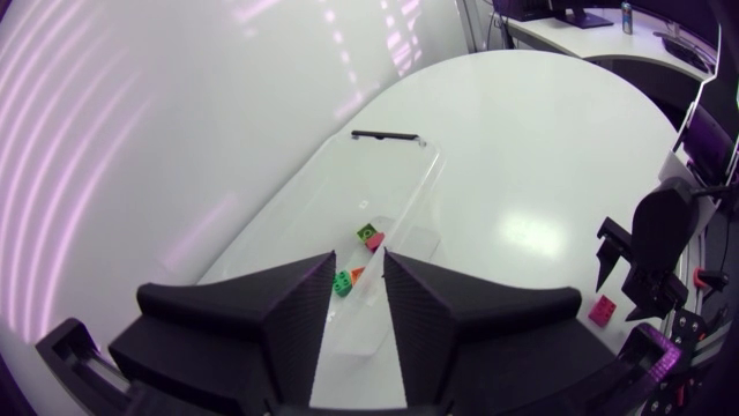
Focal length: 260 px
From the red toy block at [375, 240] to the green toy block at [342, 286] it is 91 mm.
